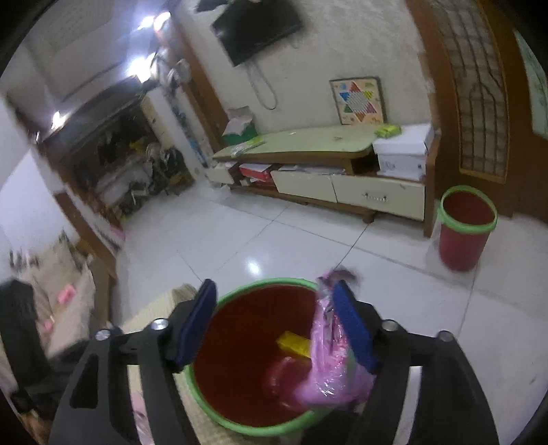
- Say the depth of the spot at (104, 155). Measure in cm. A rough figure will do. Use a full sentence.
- The spot at (104, 155) has a depth from the camera of 304 cm.
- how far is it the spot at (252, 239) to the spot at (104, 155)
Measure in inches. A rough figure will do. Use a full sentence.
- A straight line from the spot at (252, 239) to the spot at (104, 155) would be 159 in long.
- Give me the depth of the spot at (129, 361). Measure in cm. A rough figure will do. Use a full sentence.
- The z-distance from the camera to the spot at (129, 361) is 6 cm.
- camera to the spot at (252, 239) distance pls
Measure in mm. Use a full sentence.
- Seen from the camera, the spot at (252, 239) lies at a depth of 1311 mm.
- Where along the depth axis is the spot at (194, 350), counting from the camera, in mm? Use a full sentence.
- Seen from the camera, the spot at (194, 350) lies at a depth of 78 mm.
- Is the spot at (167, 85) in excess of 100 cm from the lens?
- yes
